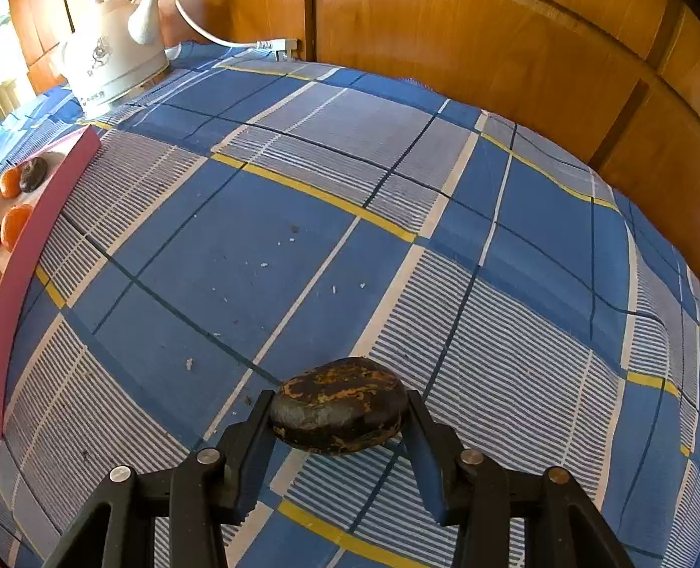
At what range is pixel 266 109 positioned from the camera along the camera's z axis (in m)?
0.246

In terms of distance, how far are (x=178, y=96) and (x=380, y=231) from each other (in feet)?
0.956

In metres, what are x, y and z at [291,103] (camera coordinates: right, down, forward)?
(-0.053, -0.171, 0.252)

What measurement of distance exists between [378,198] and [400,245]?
0.129 ft

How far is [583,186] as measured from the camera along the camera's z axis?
229 millimetres

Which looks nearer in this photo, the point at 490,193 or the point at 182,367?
the point at 182,367

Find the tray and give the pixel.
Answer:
(45, 206)

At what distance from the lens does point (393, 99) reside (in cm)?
26.4

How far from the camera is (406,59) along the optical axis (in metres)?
0.293

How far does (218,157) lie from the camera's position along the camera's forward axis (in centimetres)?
20.9

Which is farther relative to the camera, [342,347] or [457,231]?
[457,231]

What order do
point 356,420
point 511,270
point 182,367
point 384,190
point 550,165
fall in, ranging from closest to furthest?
point 356,420 < point 182,367 < point 511,270 < point 384,190 < point 550,165

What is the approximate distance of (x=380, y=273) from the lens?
16.6cm

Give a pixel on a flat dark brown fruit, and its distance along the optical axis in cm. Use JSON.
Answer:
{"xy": [341, 413], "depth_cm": 9.2}

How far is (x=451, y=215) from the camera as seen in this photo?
0.630ft

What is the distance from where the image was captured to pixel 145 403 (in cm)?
11.9

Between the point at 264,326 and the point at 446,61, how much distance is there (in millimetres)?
343

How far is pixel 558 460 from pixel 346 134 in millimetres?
267

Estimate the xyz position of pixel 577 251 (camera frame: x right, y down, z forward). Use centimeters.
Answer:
(17.6, -3.0, 19.0)
